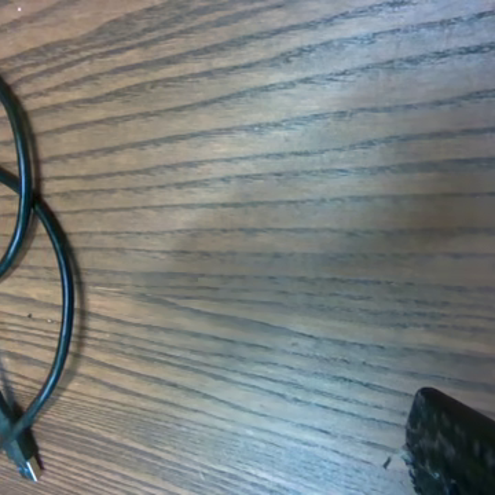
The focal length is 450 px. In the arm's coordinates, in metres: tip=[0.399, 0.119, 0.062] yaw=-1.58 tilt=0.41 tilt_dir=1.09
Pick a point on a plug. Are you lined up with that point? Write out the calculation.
Plug: at (22, 448)
Going straight down, the gripper lands at: (266, 300)
Offset right in the picture ≈ -0.117 m
Offset up in the picture ≈ -0.095 m
Picture right, in the arm's axes = (cos(yaw), sin(yaw)) = (cos(-1.58), sin(-1.58)) = (-0.009, -1.000)
Picture up, in the arm's axes = (-sin(yaw), cos(yaw)) = (1.000, -0.009)
Move = offset right * picture right + offset up * picture up = -0.117 * (-0.009, -1.000) + (-0.095) * (1.000, -0.009) = (-0.094, 0.118) m
Goal = tip + move = (0.399, 0.119) + (-0.094, 0.118) = (0.305, 0.237) m
Length of the move = sqrt((-0.094)^2 + 0.118^2) = 0.151 m
Lined up (within 0.02 m)? 0.151 >= 0.02, so no
